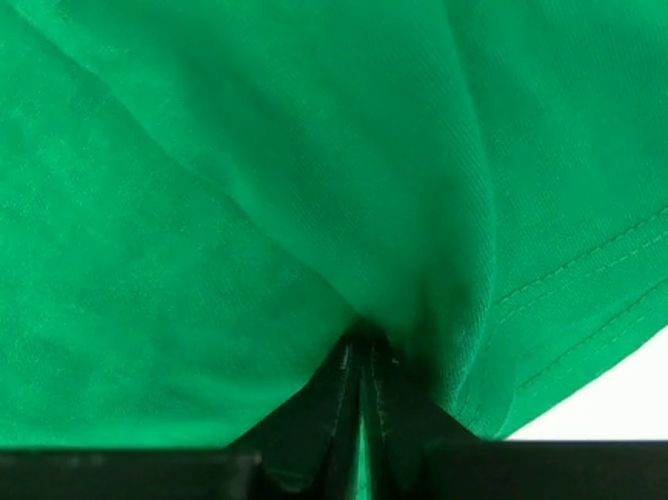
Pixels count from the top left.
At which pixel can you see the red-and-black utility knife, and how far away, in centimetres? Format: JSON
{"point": null, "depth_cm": null}
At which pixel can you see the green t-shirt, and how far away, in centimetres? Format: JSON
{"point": [182, 130], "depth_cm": 10.6}
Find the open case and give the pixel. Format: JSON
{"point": null}
